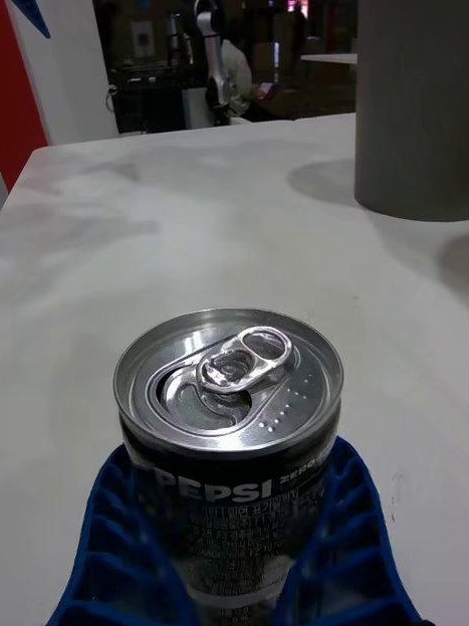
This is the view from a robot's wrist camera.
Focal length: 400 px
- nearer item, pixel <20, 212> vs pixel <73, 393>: pixel <73, 393>
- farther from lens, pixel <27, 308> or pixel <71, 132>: pixel <71, 132>
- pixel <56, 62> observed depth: 210.8 centimetres
